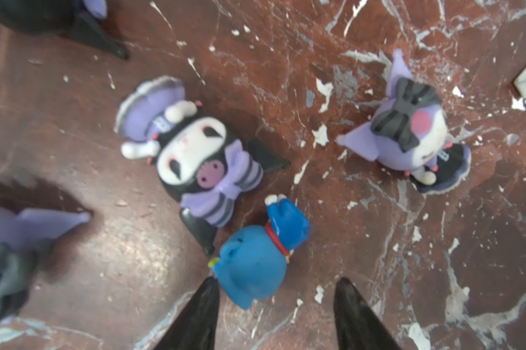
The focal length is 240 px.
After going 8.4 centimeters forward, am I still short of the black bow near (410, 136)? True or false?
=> false
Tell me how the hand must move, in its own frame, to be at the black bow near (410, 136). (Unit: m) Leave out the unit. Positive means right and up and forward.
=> 0.062, 0.046, 0.035
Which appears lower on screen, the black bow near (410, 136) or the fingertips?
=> the fingertips
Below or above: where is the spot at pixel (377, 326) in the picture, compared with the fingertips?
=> below
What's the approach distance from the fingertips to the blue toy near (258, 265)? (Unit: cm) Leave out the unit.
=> 0.8
